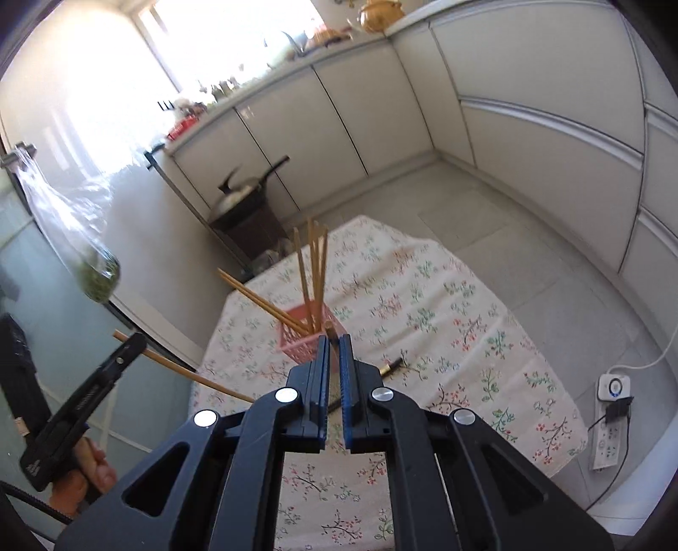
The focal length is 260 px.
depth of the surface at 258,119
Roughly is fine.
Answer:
1.00 m.
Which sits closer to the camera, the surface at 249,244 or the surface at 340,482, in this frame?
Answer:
The surface at 340,482.
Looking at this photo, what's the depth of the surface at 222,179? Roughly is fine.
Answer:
1.14 m.
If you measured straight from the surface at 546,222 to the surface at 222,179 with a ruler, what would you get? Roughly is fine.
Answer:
1.40 m.
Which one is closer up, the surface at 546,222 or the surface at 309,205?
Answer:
The surface at 546,222.
